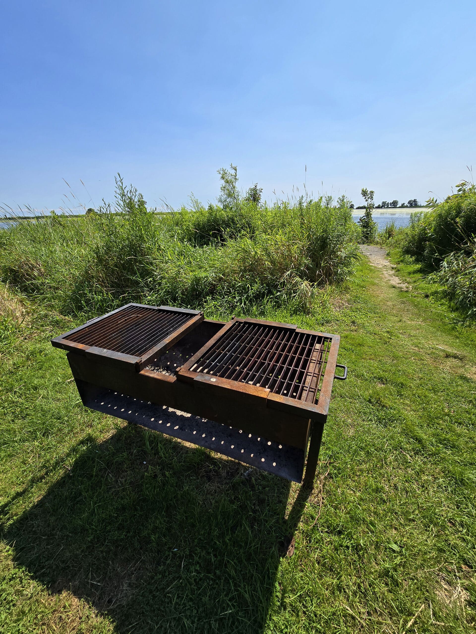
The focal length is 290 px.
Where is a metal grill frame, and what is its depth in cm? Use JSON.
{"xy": [211, 395], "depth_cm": 129.5}
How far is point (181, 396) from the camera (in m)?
1.360
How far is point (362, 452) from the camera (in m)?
1.782
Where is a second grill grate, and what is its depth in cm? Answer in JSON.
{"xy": [266, 359], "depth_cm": 143.8}
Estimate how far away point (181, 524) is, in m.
1.428
